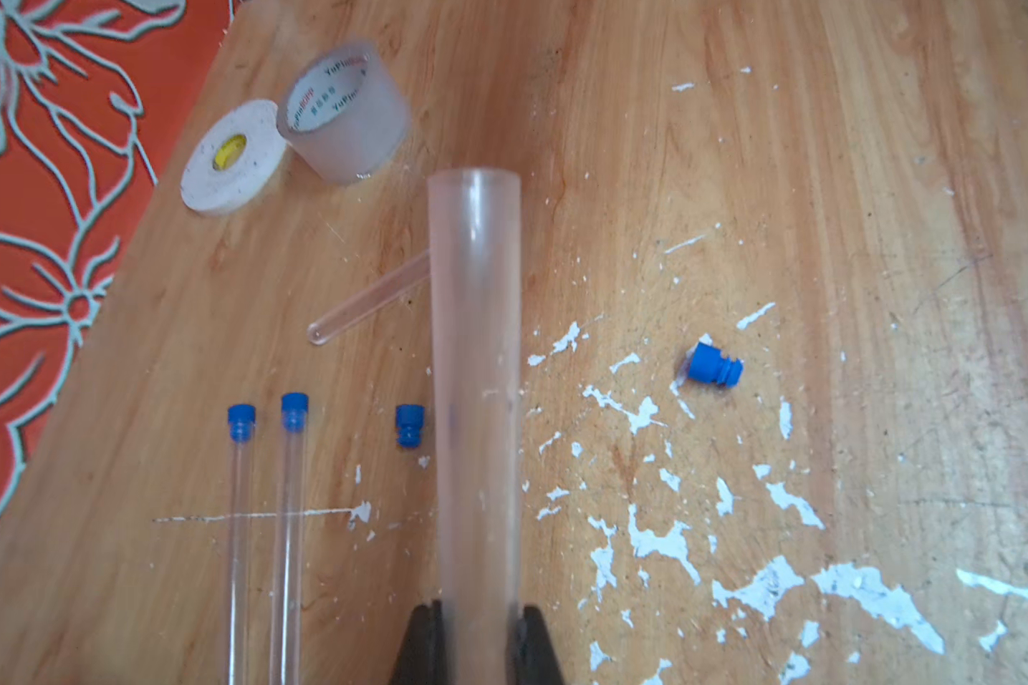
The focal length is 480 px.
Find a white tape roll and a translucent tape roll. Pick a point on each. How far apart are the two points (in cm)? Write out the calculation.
White tape roll: pixel (241, 149), depth ≈ 45.4 cm
Translucent tape roll: pixel (346, 111), depth ≈ 34.3 cm
Gap in the image plane ≈ 13.4 cm
Depth gap = 45.4 - 34.3 = 11.1 cm
Total distance = √(gap in the image plane² + depth gap²) = √(13.4² + 11.1²) = 17.4 cm
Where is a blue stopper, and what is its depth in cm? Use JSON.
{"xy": [407, 412], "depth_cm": 26.2}
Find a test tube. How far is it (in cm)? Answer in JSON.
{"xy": [284, 666], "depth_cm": 25.0}
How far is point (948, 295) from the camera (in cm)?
19.6
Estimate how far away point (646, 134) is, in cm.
28.5
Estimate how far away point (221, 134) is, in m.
0.48
